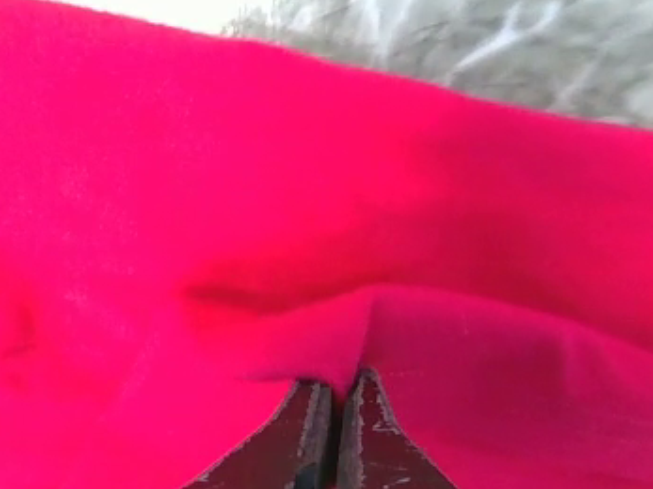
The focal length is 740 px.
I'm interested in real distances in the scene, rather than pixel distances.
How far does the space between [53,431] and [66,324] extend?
0.027 metres

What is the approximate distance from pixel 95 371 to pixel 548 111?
12.4 centimetres

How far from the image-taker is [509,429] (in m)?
0.180

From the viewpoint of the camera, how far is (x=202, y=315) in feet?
0.563

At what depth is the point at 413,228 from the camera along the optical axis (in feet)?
0.571

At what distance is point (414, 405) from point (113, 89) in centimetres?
9.9

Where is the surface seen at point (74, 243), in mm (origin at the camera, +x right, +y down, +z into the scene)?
(-56, 0, 169)

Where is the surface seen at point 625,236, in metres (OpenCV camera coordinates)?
(0.074, -0.002, 0.177)

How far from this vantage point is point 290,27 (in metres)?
0.169

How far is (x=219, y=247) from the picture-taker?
0.172 m

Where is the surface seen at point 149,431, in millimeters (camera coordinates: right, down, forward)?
(-41, 44, 174)

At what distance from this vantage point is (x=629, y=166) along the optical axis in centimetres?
17.4

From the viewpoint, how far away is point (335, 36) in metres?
0.169

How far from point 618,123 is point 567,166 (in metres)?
0.018

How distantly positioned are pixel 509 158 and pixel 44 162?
0.103 meters

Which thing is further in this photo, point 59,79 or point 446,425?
point 446,425

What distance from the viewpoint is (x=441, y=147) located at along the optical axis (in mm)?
170

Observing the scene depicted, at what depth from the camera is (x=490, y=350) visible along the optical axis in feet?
0.573

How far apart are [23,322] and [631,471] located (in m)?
0.152
